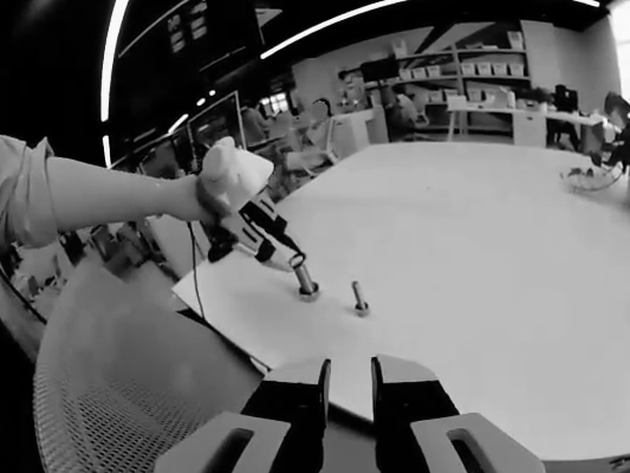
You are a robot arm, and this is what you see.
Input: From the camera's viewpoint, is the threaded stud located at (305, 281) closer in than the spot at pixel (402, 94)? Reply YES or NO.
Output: YES
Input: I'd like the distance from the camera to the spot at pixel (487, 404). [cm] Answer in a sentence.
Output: The depth at the spot at pixel (487, 404) is 17.3 centimeters.
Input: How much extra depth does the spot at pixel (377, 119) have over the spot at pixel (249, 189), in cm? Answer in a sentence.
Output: With the spot at pixel (249, 189) set to zero depth, the spot at pixel (377, 119) sits at 355.0 centimeters.
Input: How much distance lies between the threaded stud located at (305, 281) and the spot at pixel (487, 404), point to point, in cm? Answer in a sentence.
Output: The vector from the threaded stud located at (305, 281) to the spot at pixel (487, 404) has a length of 31.7 centimeters.
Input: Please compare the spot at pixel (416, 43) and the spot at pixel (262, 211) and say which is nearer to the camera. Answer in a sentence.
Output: Comparing the spot at pixel (416, 43) and the spot at pixel (262, 211), the smaller distance from the camera belongs to the spot at pixel (262, 211).
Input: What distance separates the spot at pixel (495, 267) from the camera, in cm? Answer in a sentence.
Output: From the lens, the spot at pixel (495, 267) is about 33.3 centimeters away.
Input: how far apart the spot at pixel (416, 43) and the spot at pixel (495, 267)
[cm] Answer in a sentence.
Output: Going straight from the spot at pixel (416, 43) to the spot at pixel (495, 267) covers 589.1 centimeters.
